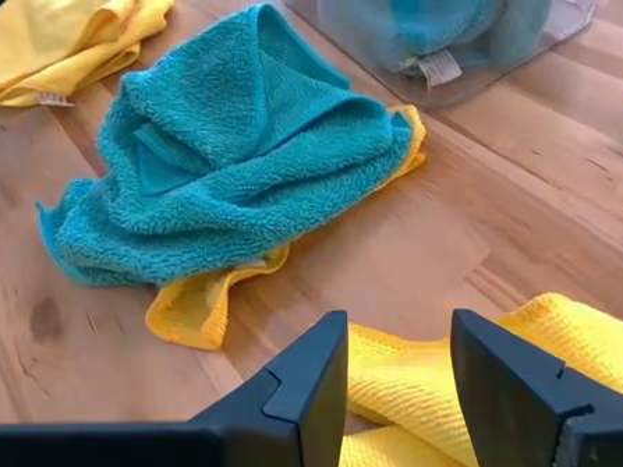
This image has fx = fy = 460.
How far off are the gripper fingertips from the yellow towel seen at (601,349)? A rough figure will do. Answer: about 75 millimetres
